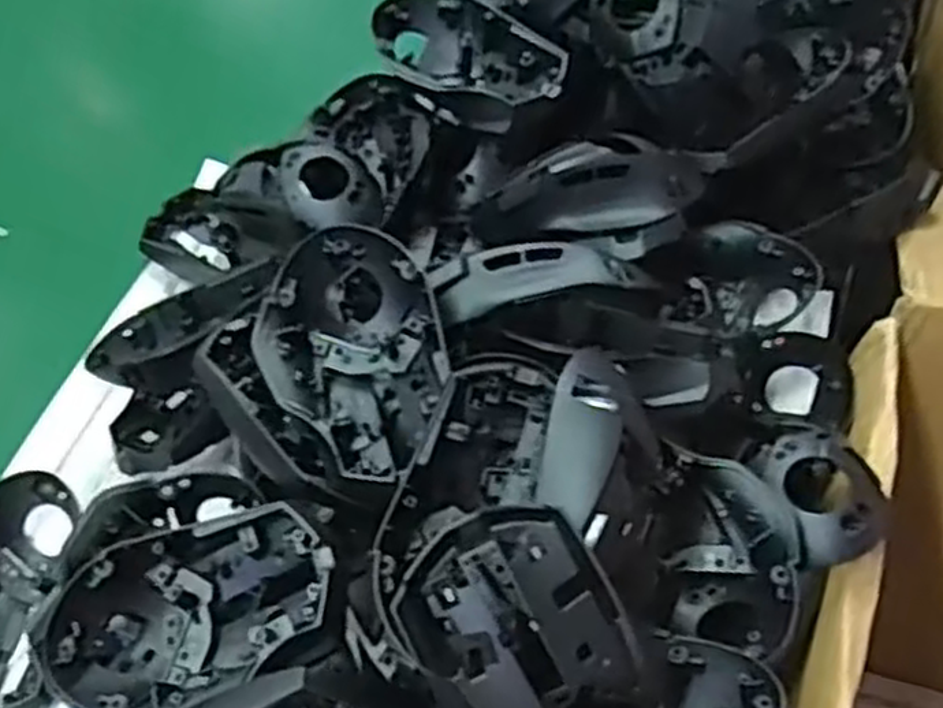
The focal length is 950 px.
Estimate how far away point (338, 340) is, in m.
0.378
